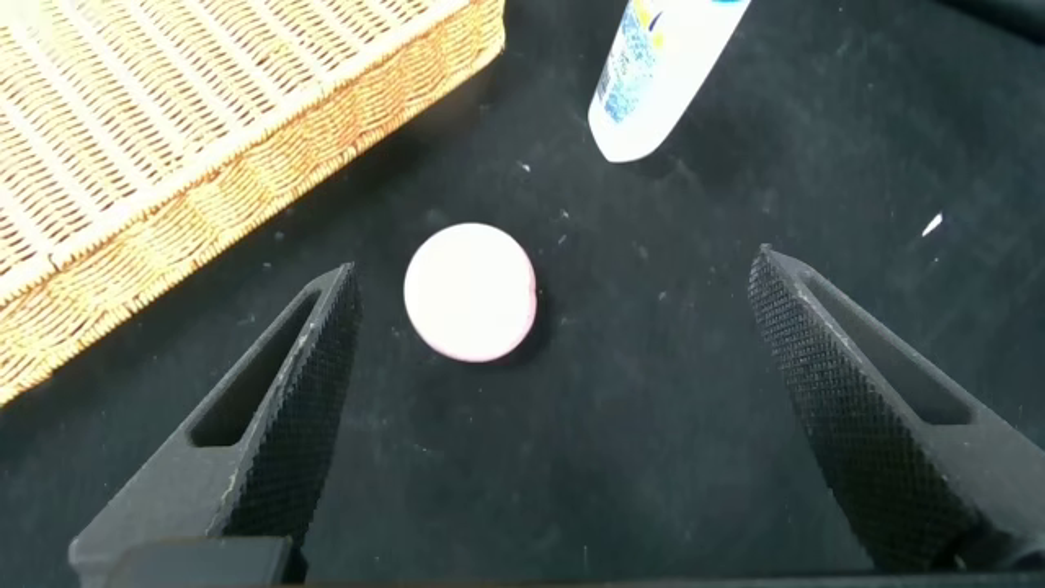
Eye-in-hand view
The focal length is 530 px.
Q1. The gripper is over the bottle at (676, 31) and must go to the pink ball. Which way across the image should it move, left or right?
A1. left

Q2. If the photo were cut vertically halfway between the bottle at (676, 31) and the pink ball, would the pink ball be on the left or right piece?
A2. left

